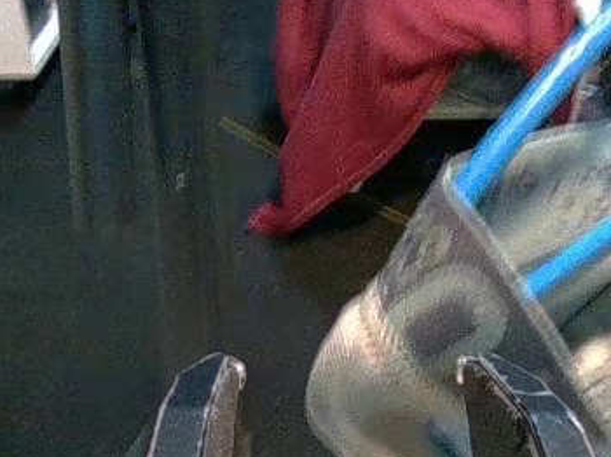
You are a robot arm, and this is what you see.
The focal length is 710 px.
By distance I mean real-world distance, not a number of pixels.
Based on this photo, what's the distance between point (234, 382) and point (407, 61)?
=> around 1106 millimeters
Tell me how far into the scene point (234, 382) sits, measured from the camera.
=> around 106 millimeters
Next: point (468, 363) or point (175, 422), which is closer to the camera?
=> point (175, 422)
